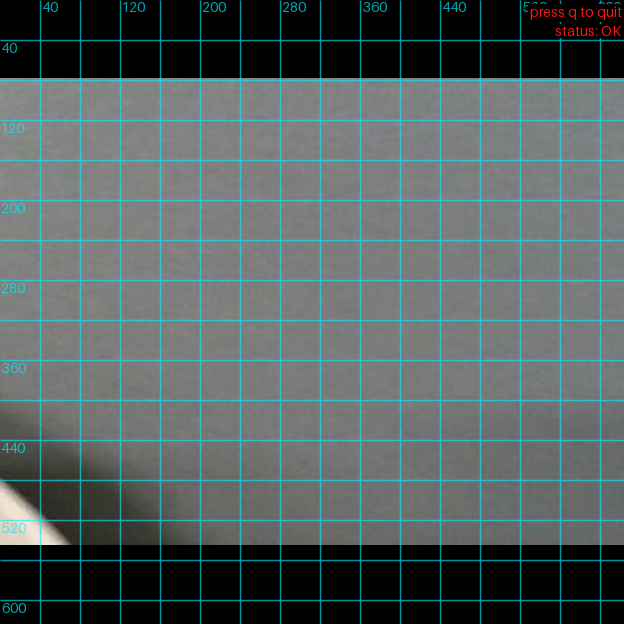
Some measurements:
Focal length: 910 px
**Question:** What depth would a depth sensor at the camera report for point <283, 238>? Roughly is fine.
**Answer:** 174 mm

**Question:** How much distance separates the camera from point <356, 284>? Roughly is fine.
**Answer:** 174 mm

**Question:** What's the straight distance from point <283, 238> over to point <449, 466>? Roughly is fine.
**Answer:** 54 mm

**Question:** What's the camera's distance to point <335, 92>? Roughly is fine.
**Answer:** 171 mm

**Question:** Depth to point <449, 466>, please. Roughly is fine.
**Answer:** 177 mm

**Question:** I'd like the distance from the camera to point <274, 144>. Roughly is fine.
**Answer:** 172 mm

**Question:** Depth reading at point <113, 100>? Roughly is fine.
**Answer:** 173 mm

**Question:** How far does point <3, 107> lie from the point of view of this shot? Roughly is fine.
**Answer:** 174 mm

